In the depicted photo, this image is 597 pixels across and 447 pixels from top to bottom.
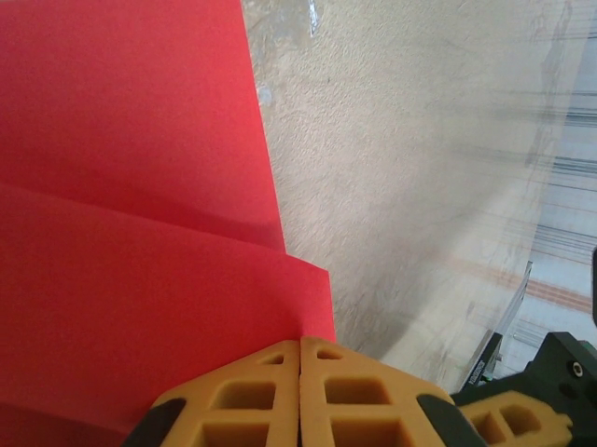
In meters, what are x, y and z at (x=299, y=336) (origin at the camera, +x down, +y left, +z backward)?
(0.029, -0.001, -0.091)

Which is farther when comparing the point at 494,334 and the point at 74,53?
the point at 494,334

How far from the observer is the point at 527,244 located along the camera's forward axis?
1.703 ft

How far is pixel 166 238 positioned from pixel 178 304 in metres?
0.013

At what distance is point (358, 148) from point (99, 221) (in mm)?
84

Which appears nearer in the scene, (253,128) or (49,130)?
(49,130)

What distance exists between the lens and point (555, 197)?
0.565 metres

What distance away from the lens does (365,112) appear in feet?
0.379

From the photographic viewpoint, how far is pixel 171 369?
0.225 ft

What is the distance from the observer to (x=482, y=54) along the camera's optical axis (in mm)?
185

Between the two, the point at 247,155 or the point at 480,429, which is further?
the point at 480,429

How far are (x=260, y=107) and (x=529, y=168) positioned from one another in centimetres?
38.8

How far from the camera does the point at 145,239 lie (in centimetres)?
6.2

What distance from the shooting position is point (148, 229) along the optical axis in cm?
6.2

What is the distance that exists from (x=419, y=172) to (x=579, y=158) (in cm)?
52.2

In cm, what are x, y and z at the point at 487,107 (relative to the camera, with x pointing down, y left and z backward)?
(-6.7, -11.4, -21.3)

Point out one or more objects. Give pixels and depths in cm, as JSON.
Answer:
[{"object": "paper", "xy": [141, 234], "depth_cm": 6.1}]

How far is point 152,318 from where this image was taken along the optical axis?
0.064 meters
